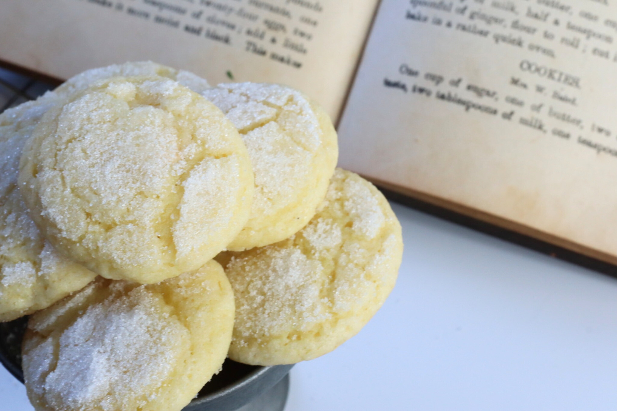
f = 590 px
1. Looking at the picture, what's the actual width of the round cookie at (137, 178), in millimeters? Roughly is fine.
Somewhere near 64 millimeters.
